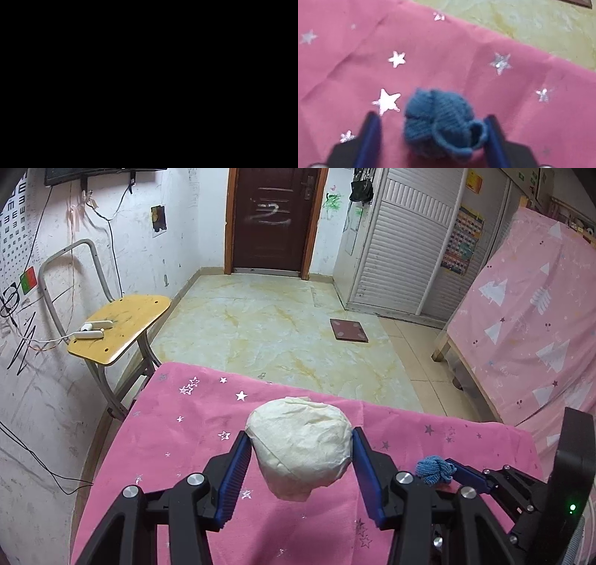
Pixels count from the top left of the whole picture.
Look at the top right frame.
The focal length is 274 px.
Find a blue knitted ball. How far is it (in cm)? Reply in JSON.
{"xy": [442, 128], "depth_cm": 10.8}
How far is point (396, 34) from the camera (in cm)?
17.3
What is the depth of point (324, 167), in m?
0.08
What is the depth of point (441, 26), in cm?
17.6
